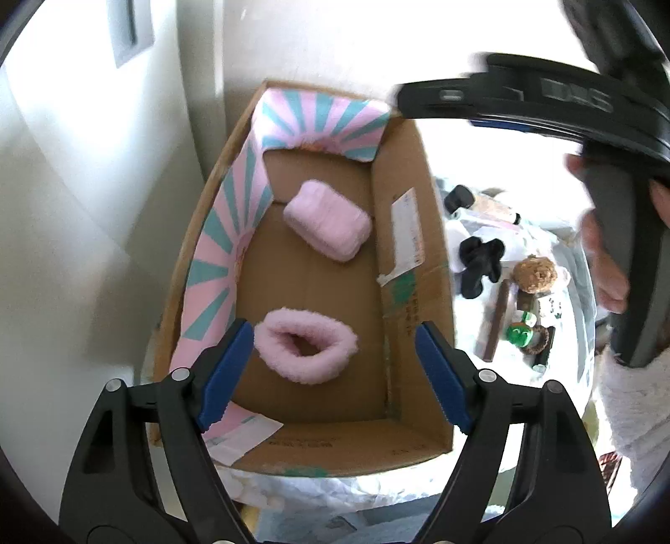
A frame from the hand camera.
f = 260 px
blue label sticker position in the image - not in view
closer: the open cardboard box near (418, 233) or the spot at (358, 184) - the open cardboard box near (418, 233)
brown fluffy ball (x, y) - (536, 273)
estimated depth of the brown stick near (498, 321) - 28 centimeters
